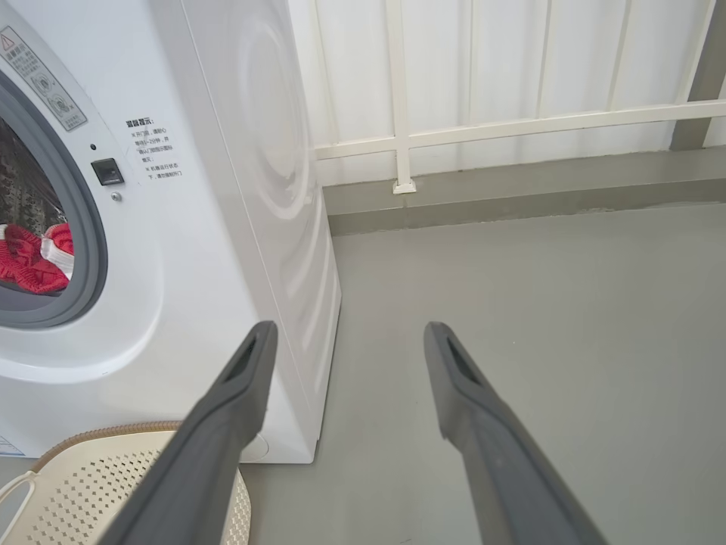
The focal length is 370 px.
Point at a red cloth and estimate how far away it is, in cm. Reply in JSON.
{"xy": [1, 244], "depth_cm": 48.8}
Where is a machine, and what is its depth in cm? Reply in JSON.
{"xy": [98, 118], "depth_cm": 29.9}
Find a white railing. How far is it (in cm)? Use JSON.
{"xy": [404, 141], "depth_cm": 108.1}
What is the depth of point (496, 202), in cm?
105.1
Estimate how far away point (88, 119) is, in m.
0.30
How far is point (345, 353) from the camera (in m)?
0.73
